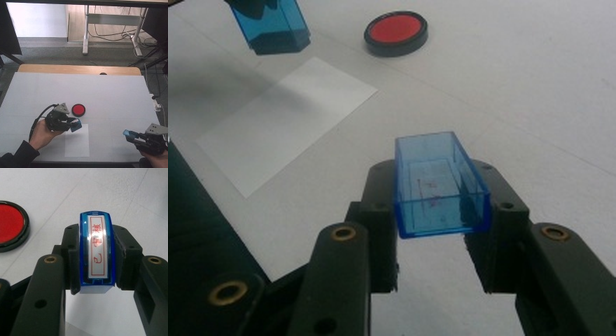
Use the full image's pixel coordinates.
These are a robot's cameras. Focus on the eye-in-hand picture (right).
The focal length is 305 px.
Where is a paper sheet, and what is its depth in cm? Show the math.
Pixel: (285, 122)
Edge pixels: (221, 169), (340, 72)
Span in pixels = sqrt((340 - 221)^2 + (169 - 72)^2) = 154 px
Physical span ≈ 14.6 cm
Depth = focal length * physical span / span in pixels = 305 * 14.6 / 154 = 28.9 cm
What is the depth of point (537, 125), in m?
0.23
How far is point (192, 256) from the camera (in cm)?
21.6
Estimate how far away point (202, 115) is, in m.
0.31
